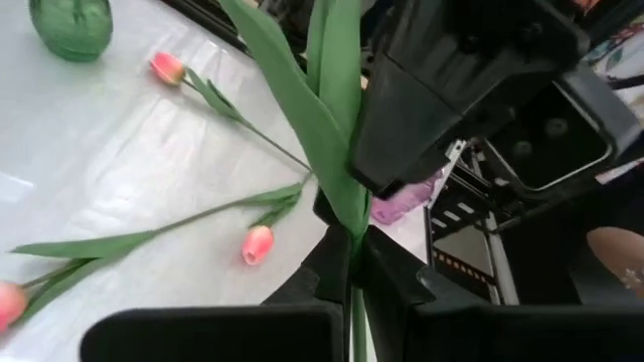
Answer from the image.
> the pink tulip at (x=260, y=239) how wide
29 mm.
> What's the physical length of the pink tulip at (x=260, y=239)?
44 mm.
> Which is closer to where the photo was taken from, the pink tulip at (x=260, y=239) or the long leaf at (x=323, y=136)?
The long leaf.
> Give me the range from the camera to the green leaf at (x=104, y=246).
291 mm.
